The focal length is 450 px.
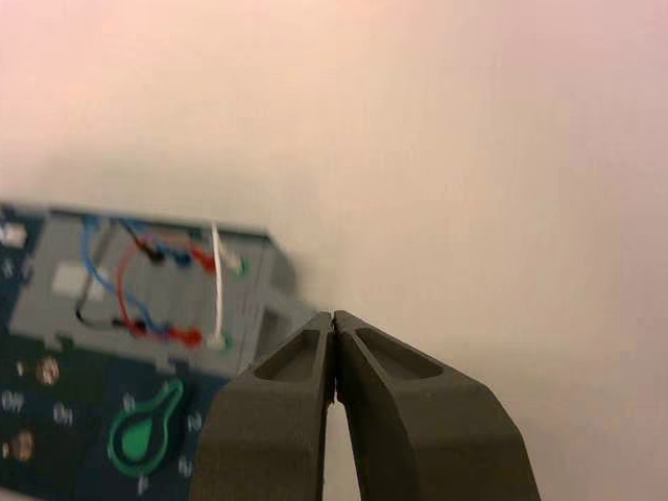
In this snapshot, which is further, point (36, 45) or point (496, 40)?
point (36, 45)

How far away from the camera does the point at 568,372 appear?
0.35 metres

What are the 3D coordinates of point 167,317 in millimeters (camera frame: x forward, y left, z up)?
(325, 125, -50)

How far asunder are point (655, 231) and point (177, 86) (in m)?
0.48

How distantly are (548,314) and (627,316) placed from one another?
57 mm

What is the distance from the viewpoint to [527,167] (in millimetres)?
404

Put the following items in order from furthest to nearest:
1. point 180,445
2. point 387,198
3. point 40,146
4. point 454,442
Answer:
point 40,146
point 387,198
point 180,445
point 454,442

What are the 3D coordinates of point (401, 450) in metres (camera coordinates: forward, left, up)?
(0.073, -0.011, -0.033)

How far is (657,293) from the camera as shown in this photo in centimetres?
35.8

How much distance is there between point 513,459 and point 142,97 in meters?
0.53

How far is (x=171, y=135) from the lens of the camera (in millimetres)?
467

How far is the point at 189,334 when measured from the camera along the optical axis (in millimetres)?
318

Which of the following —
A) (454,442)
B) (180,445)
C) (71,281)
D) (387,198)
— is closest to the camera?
(454,442)

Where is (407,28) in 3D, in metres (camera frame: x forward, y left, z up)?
(0.470, -0.077, 0.235)

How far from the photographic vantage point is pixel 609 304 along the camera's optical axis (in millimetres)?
360

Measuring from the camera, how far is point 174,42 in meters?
0.51

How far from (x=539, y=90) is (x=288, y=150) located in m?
0.24

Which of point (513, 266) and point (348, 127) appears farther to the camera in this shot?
point (348, 127)

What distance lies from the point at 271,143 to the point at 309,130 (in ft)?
0.13

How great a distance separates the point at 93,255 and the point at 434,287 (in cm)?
28.4

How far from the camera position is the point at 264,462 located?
0.07 m

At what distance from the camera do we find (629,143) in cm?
40.0

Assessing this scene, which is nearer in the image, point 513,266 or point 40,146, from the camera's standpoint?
point 513,266
